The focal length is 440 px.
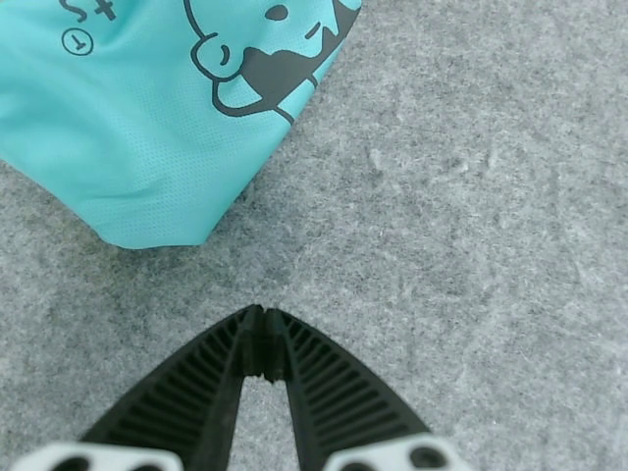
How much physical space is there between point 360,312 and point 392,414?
0.11 m

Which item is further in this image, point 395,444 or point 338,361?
point 338,361

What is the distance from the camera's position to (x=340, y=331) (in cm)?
18.8

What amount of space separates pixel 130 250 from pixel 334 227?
0.09m

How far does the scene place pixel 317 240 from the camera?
0.20 metres

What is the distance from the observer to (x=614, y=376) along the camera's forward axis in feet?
0.60

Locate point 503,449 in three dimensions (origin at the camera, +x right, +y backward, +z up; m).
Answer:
(0.077, -0.177, -0.087)

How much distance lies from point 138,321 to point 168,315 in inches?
0.49

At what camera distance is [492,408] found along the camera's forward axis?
181mm

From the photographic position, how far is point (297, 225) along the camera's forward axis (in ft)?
0.65

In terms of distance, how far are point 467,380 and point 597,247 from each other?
83 mm

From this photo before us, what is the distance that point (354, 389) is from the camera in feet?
0.30

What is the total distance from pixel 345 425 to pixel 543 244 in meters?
0.15

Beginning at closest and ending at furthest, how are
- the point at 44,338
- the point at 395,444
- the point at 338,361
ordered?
the point at 395,444 < the point at 338,361 < the point at 44,338

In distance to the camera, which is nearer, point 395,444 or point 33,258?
point 395,444

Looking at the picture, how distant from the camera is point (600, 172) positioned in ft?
0.67

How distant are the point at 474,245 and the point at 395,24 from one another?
0.12 meters

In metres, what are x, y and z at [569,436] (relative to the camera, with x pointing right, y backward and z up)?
(0.104, -0.178, -0.083)

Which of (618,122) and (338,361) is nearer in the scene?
(338,361)

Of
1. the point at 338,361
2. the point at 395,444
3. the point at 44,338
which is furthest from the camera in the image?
the point at 44,338

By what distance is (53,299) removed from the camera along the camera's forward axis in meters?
0.19

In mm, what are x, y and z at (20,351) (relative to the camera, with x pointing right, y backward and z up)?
(-120, -186, -51)

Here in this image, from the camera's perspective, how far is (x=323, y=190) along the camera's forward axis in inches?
8.01
